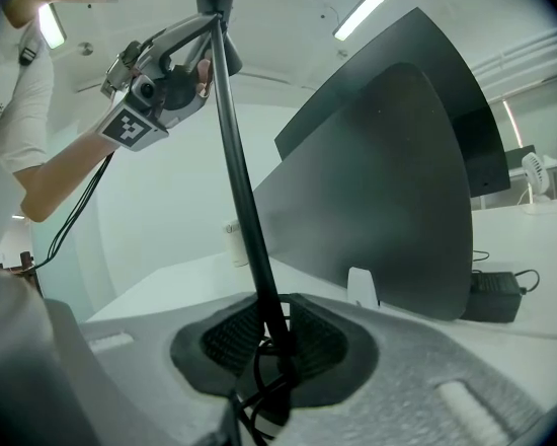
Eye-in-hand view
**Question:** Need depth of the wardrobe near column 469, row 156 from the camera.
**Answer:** not in view

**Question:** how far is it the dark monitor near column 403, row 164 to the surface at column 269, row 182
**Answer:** roughly 31.0 cm

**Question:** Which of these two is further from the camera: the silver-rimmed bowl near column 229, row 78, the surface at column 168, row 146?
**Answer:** not in frame

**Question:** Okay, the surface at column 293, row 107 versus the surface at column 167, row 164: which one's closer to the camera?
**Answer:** the surface at column 167, row 164

